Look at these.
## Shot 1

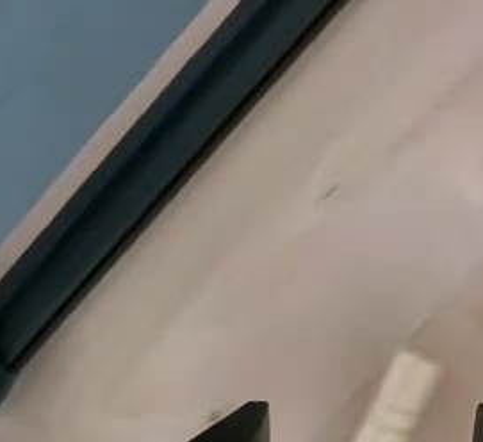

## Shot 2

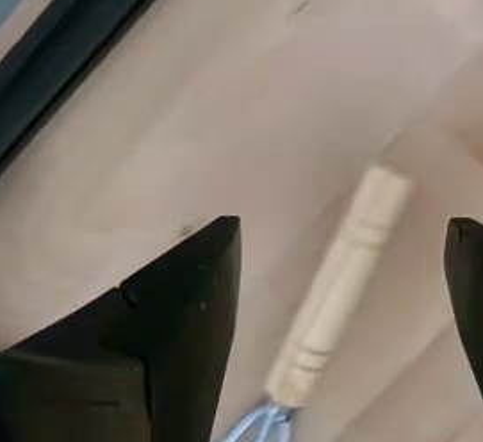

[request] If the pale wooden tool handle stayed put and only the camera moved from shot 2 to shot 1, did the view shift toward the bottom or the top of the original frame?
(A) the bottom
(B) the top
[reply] (B) the top
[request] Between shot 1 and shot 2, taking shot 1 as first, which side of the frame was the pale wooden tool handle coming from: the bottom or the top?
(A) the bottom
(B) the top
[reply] (A) the bottom
